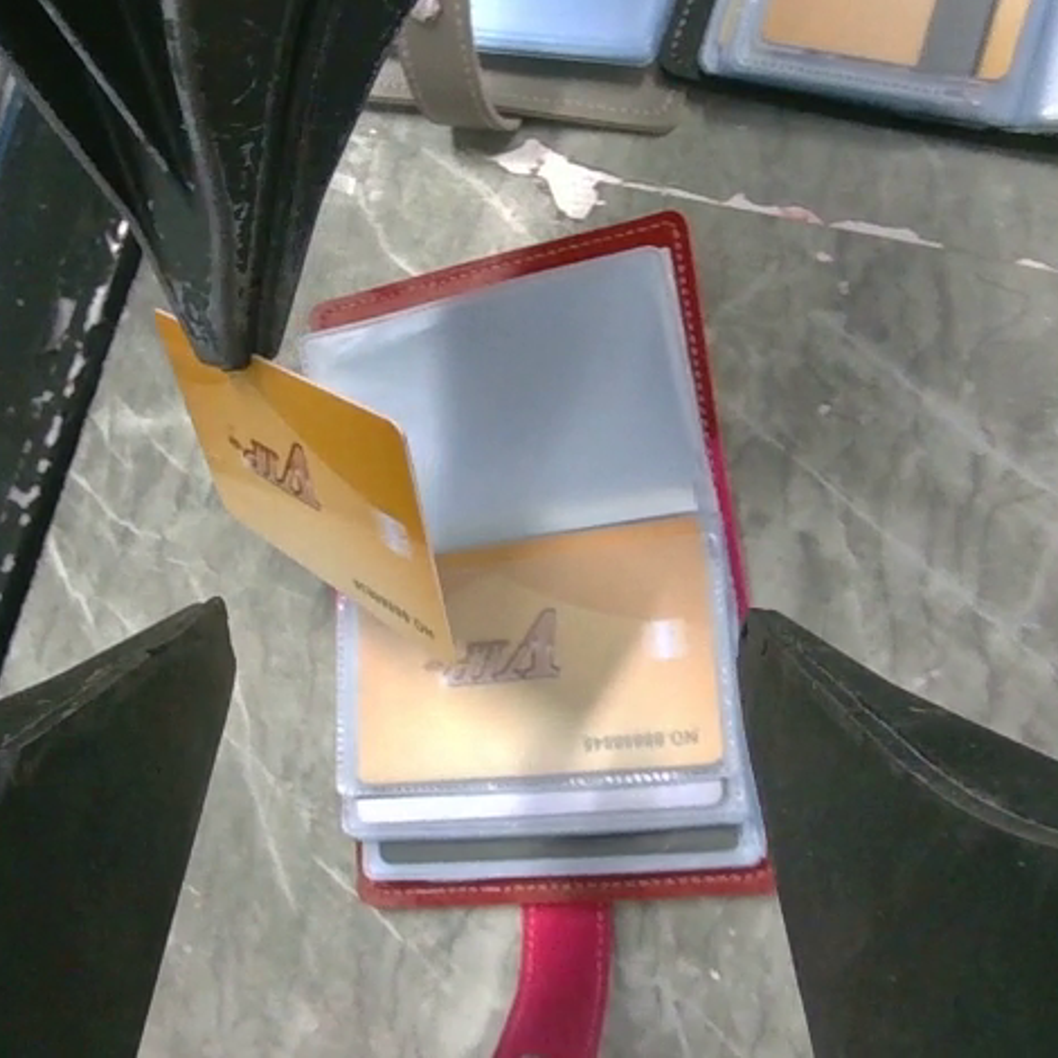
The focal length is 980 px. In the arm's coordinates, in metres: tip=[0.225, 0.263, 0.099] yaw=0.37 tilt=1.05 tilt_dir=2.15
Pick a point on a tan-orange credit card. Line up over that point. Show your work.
Tan-orange credit card: at (572, 692)
Where the gripper would land: (602, 641)
Error right in the image ≈ -0.007 m
Error up in the image ≈ -0.011 m
Image right, in the arm's axes = (cos(yaw), sin(yaw)) = (cos(0.37), sin(0.37)) = (0.932, 0.362)
Image up, in the arm's axes = (-sin(yaw), cos(yaw)) = (-0.362, 0.932)
Move = error right × image right + error up × image up = -0.007 × (0.932, 0.362) + (-0.011) × (-0.362, 0.932) = (-0.003, -0.013) m
New position = tip + move = (0.225, 0.263) + (-0.003, -0.013) = (0.222, 0.250) m
Distance to move = √((-0.003)² + (-0.013)²) = 0.013 m
Lined up before moving (within 0.02 m)? 0.013 < 0.02, so yes
